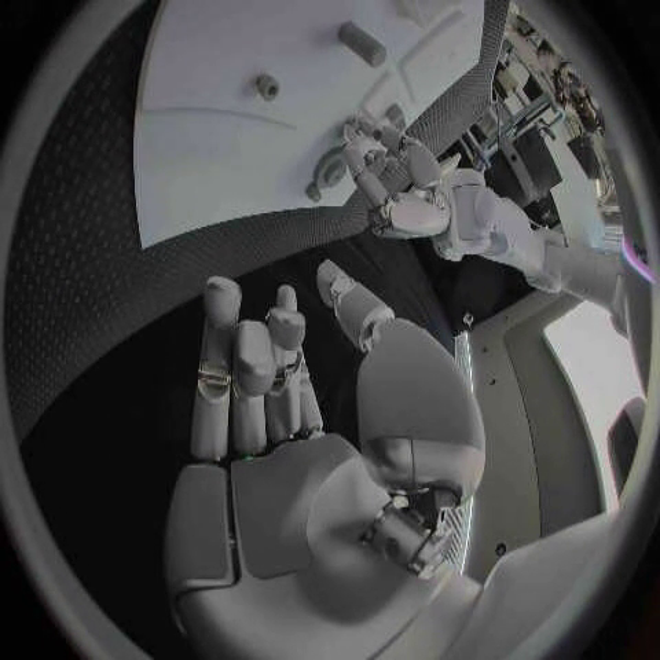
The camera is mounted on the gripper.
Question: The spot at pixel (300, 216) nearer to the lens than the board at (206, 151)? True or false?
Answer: False.

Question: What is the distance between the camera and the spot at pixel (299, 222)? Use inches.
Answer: 13 in.

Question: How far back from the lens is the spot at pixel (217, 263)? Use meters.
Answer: 0.25 m.

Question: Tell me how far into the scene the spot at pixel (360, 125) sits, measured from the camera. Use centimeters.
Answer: 17 cm.

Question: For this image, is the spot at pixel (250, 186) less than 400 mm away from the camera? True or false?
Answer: True.

